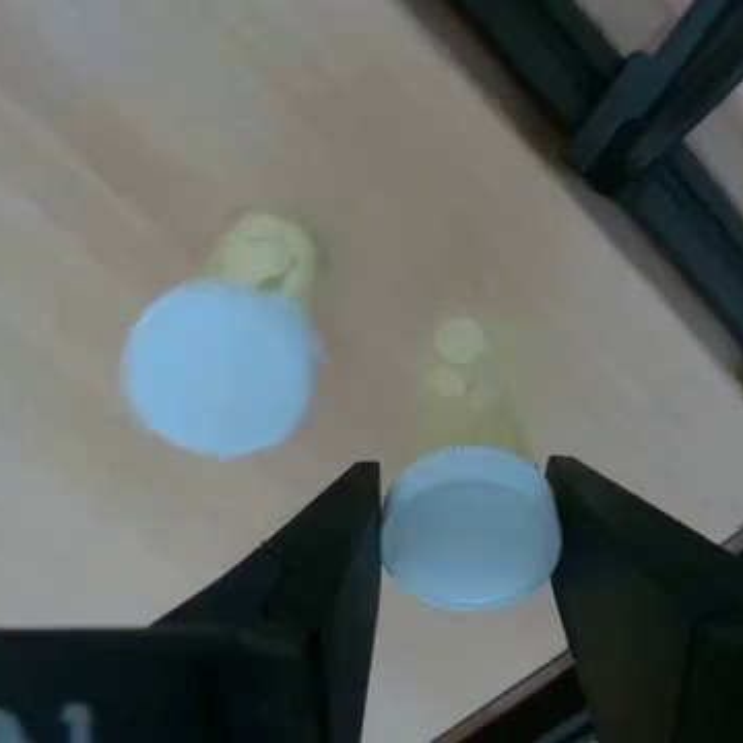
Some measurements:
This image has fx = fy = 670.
(1) Could you estimate how far the white cap @ column 473, row 537 is from the fingertips of the gripper? Give it in centimeters. Answer in JSON.
Solution: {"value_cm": 1.6}
